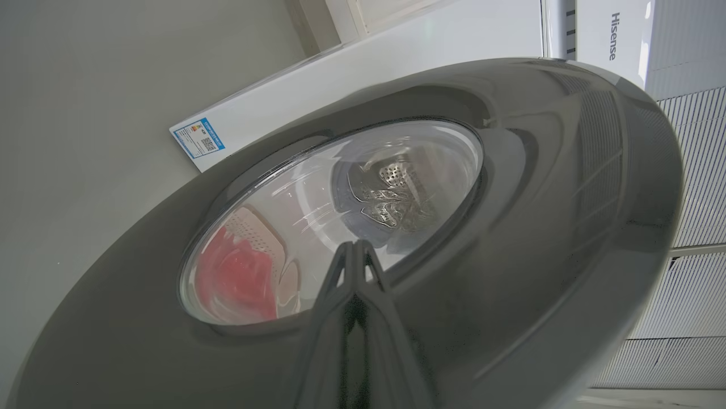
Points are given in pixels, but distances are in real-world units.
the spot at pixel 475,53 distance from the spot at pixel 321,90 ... 22.5 centimeters
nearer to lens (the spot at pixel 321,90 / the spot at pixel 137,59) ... The spot at pixel 321,90
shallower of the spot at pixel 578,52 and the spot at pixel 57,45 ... The spot at pixel 578,52
